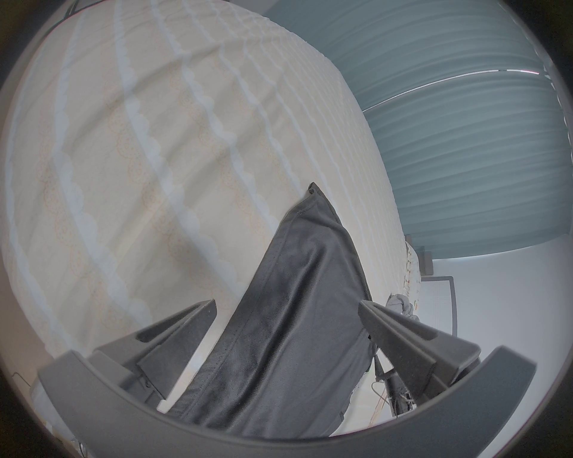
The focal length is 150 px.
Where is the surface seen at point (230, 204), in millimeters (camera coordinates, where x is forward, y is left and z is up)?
(146, 54, 24)

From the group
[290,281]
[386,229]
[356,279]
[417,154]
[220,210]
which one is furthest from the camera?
[417,154]

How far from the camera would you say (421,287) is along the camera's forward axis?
114.9 centimetres

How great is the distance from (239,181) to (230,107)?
9.9cm

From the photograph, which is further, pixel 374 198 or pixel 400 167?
pixel 400 167

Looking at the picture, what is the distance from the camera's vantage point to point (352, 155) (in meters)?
0.431

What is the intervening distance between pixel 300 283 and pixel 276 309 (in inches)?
1.81

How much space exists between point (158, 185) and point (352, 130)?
0.653 metres

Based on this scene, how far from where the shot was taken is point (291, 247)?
0.191 m

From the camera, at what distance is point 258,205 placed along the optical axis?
170 millimetres

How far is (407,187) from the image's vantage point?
3.940 ft

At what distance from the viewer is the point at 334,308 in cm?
24.5

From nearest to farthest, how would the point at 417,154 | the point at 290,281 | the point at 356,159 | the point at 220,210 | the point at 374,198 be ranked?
the point at 220,210 → the point at 290,281 → the point at 356,159 → the point at 374,198 → the point at 417,154

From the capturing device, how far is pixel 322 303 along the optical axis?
0.724 ft

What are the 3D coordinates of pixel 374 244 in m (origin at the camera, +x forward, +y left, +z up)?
(0.451, -0.279, -0.047)

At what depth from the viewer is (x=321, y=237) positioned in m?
0.229

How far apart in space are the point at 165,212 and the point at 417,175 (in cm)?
168.7

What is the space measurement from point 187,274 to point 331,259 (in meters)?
0.200

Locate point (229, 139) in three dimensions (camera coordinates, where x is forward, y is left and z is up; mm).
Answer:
(149, 62, 98)

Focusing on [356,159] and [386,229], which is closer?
[356,159]

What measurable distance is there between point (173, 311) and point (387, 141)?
1646 millimetres

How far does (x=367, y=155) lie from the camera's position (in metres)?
0.598

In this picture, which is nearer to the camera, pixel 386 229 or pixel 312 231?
pixel 312 231
